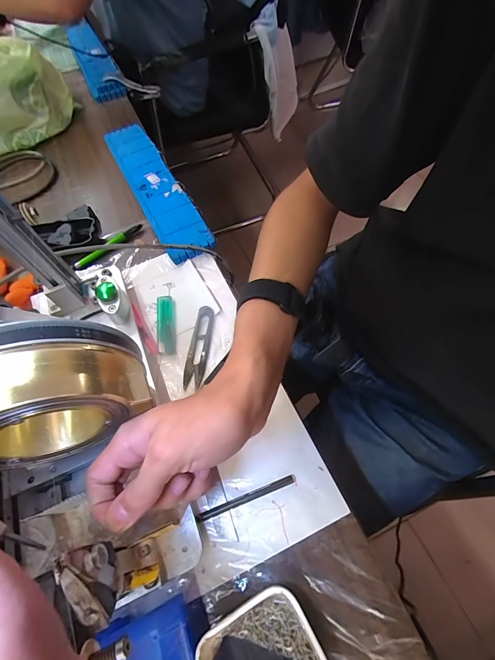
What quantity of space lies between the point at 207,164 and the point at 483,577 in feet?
5.87

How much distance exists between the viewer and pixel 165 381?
360 mm

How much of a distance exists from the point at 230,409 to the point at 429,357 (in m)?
0.24

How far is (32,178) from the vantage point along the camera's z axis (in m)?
0.57

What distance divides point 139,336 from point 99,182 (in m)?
0.34

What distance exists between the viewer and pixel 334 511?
0.930 feet

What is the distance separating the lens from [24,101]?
56.3 cm

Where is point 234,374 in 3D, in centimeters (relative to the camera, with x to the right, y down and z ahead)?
(-0.8, 3.0, 21.2)

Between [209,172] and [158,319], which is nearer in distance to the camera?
[158,319]

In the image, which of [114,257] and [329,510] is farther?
[114,257]

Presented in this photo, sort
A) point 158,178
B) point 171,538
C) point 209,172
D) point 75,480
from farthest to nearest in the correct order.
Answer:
point 209,172 > point 158,178 > point 75,480 > point 171,538

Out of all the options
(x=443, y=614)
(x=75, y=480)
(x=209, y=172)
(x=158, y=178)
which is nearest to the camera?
(x=75, y=480)

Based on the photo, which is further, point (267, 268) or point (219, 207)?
point (219, 207)

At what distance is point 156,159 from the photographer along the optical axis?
53.8 cm

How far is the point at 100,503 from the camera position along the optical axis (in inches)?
7.95

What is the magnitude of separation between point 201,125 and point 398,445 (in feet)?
3.33

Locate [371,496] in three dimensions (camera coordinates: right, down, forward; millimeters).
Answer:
(157, 212, 399)

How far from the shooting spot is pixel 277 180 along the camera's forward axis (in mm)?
1349

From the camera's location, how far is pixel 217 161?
152.8 cm

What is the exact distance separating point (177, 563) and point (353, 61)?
4.803ft

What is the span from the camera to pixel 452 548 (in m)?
0.84

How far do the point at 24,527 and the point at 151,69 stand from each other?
3.263ft

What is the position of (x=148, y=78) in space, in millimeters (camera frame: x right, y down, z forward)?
(-261, -661, 827)
